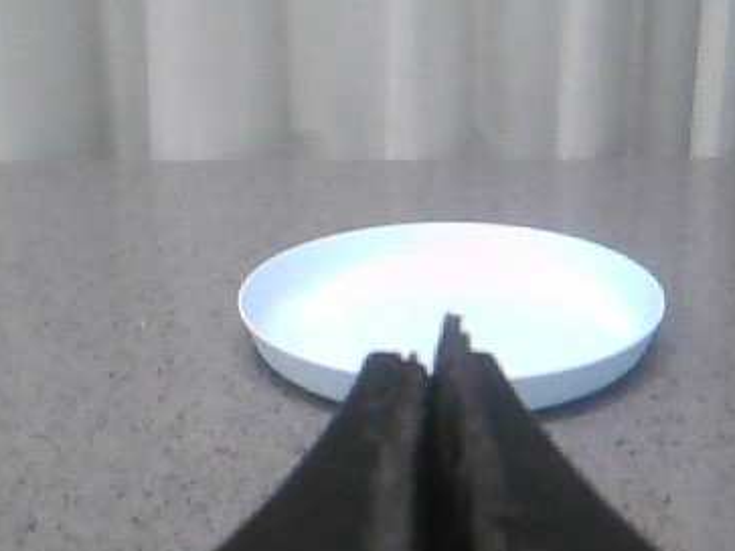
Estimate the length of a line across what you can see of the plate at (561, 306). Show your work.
True size ~ 17.8 cm
Edges: (239, 304), (658, 321)
Size in the image = sqrt((658 - 239)**2 + (321 - 304)**2) = 419 px
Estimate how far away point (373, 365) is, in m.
0.12
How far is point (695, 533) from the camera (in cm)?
29.9
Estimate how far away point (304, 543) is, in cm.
7.6
